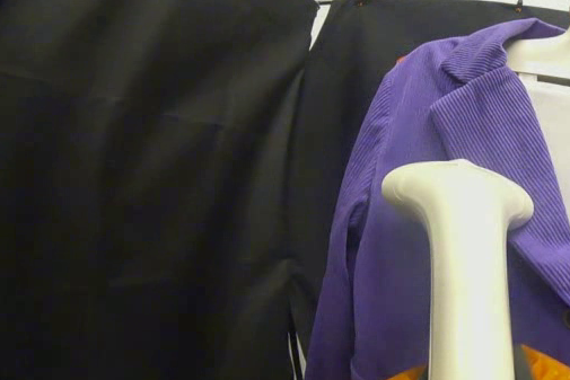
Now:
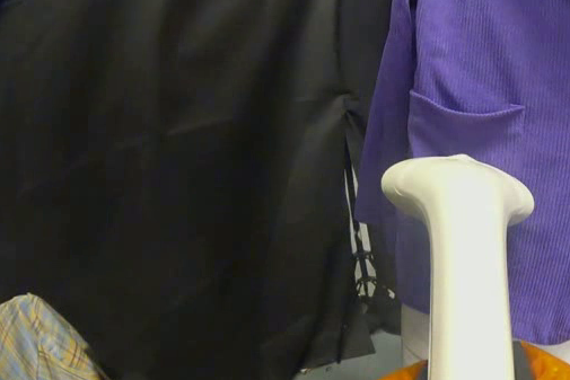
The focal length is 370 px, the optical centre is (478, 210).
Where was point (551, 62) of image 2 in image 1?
hidden
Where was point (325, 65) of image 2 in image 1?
[270, 222]
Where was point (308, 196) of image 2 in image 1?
[249, 355]
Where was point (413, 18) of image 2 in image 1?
[349, 279]
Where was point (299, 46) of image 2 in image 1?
[245, 201]
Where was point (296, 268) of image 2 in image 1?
out of view
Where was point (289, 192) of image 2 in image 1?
[230, 350]
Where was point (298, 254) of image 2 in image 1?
out of view
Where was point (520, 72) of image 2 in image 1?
hidden
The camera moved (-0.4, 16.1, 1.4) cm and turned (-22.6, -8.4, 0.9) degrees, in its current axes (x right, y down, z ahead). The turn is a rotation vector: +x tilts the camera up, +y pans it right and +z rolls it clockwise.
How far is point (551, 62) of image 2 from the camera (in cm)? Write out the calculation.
In image 1: hidden, so can't triangulate
Estimated depth ≈ 29.9 cm
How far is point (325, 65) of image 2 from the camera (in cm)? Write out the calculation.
In image 1: (270, 222)
Lens distortion: too large to triangulate
Estimated depth ≈ 97.1 cm
